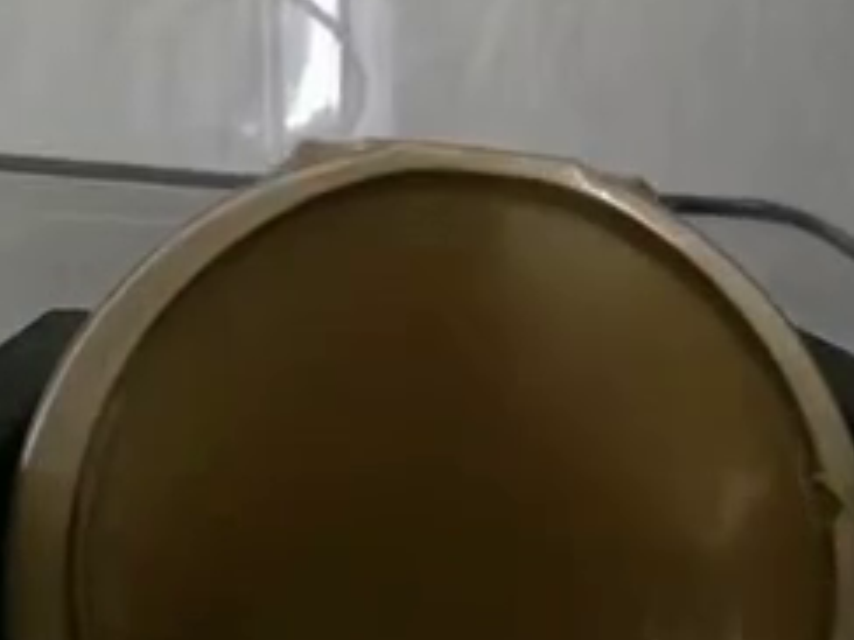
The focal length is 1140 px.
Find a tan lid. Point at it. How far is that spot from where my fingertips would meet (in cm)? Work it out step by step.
Where the fingertips would meet: at (408, 360), depth ≈ 11.0 cm
Tan lid: at (446, 505), depth ≈ 7.9 cm
Ahead = object depth - fingertip depth = 7.9 - 11.0 = -3.1 cm
Right of the fingertips ≈ 0.0 cm
Down from the fingertips ≈ 0.5 cm
Distance = sqrt(ahead^2 + right^2 + down^2) = sqrt((-3.1)^2 + 0.0^2 + 0.5^2) = 3.1 cm
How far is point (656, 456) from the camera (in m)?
0.080
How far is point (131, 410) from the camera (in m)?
0.078
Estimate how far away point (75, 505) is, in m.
0.077
